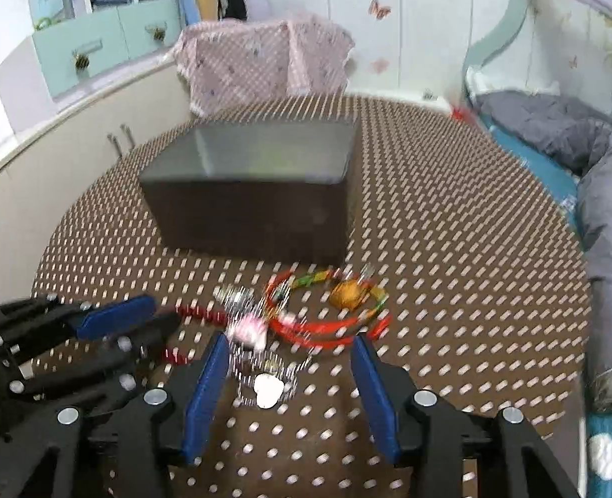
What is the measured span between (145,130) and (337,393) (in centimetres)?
106.7

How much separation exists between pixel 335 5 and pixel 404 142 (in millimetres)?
1537

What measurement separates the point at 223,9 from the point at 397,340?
1628mm

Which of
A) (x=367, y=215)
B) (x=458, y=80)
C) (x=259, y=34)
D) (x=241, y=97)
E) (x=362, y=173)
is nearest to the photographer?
(x=367, y=215)

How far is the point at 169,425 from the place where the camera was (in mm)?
64

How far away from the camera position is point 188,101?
43.04 inches

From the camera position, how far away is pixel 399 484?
0.103m

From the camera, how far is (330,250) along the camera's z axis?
193mm

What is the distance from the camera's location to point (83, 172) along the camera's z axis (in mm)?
689

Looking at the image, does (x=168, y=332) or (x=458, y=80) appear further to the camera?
(x=458, y=80)

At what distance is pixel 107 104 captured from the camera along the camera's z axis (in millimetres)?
717

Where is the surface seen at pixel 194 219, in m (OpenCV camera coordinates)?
(-0.075, -0.020, 0.198)

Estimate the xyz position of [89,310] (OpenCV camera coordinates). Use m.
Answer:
(-0.125, 0.034, 0.144)

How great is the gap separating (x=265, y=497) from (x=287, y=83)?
3.744 ft

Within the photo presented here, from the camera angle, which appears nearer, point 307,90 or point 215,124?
point 215,124

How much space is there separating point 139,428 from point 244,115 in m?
0.463

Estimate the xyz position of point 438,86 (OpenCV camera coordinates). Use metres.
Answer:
(0.772, -0.935, 1.478)

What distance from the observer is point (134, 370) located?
0.118 metres

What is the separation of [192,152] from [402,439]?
209 millimetres

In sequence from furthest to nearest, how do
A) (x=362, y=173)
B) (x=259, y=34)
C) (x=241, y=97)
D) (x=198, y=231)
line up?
(x=241, y=97), (x=259, y=34), (x=362, y=173), (x=198, y=231)

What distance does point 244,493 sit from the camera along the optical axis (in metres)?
0.106

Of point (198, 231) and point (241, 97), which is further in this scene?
point (241, 97)

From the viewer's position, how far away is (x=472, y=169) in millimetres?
289
